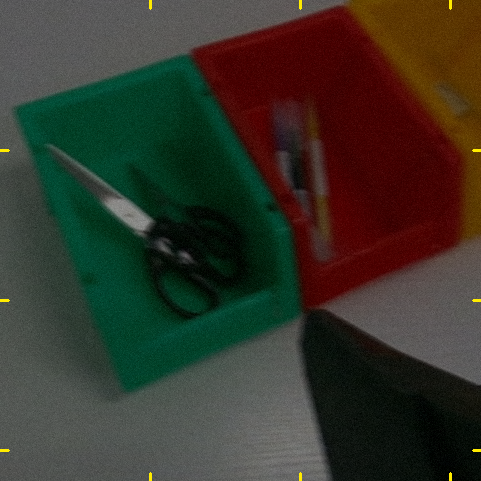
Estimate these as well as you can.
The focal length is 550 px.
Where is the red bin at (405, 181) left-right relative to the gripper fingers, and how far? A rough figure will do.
17 cm right

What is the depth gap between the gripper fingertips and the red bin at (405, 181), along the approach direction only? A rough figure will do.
18 cm

